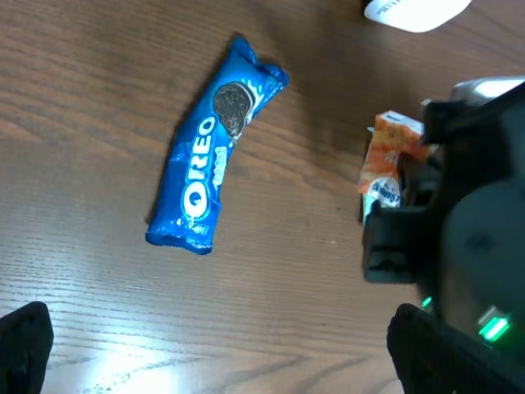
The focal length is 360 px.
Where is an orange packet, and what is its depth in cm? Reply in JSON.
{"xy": [398, 130], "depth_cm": 28.3}
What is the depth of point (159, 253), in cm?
32.6
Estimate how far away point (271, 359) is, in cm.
36.9
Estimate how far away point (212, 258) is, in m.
0.341
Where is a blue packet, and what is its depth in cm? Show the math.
Location: (248, 82)
Opposite edges: (169, 245), (255, 56)
Size in pixels = √((255 − 169)² + (245 − 56)²) = 208 px
Physical size ≈ 18.5 cm
Distance from the camera = focal length × physical size / size in pixels = 360 × 18.5 / 208 = 32.0 cm
